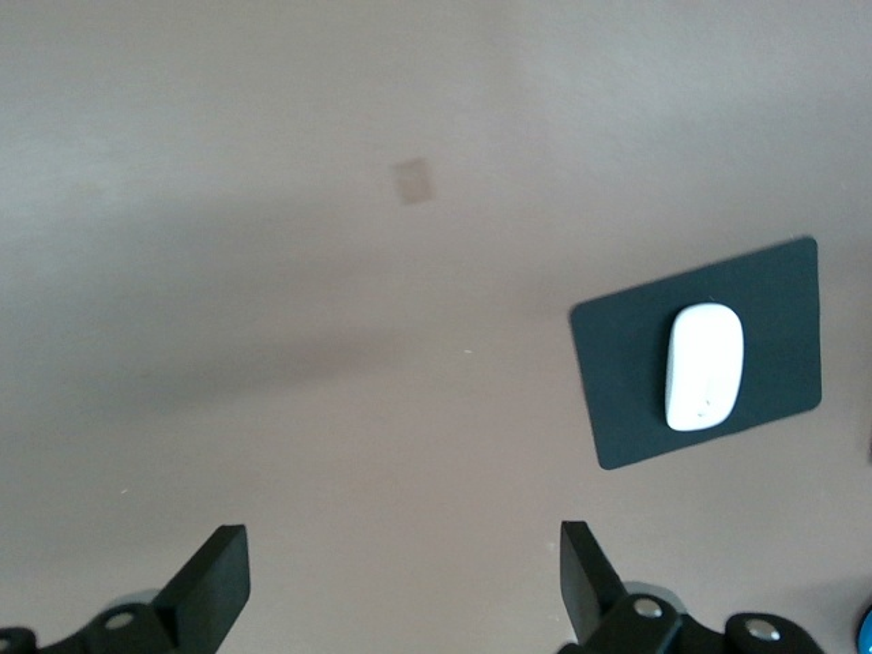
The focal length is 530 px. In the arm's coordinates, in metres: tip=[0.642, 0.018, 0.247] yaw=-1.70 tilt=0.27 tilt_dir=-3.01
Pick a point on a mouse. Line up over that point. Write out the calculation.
Mouse: at (705, 365)
Where the gripper would land: (401, 299)
Offset right in the picture ≈ 0.242 m
Offset up in the picture ≈ -0.060 m
Picture right, in the arm's axes = (cos(yaw), sin(yaw)) = (cos(-1.70), sin(-1.70)) = (-0.129, -0.992)
Picture up, in the arm's axes = (-sin(yaw), cos(yaw)) = (0.992, -0.129)
Move = offset right · picture right + offset up · picture up = 0.242 · (-0.129, -0.992) + (-0.060) · (0.992, -0.129) = (-0.091, -0.232) m
Target = tip + move = (0.642, 0.018) + (-0.091, -0.232) = (0.551, -0.214) m
Distance to move = √((-0.091)² + (-0.232)²) = 0.249 m
Lined up to begin with (within 0.02 m)? 0.249 ≥ 0.02, so no
